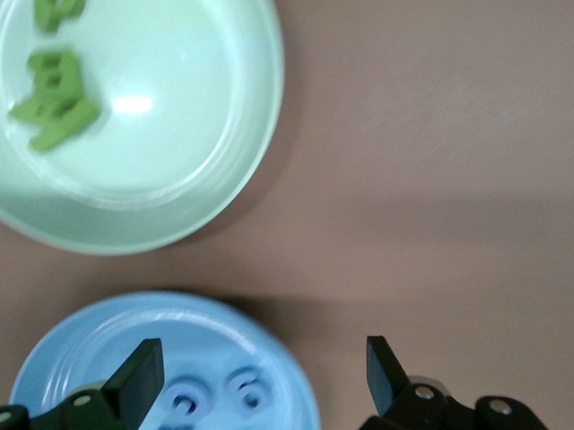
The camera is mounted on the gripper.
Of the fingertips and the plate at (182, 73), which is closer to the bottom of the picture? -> the fingertips
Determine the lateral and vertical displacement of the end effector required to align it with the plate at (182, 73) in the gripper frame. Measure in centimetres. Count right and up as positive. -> -5.3, 13.9
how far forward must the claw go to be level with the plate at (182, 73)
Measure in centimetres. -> 6.0
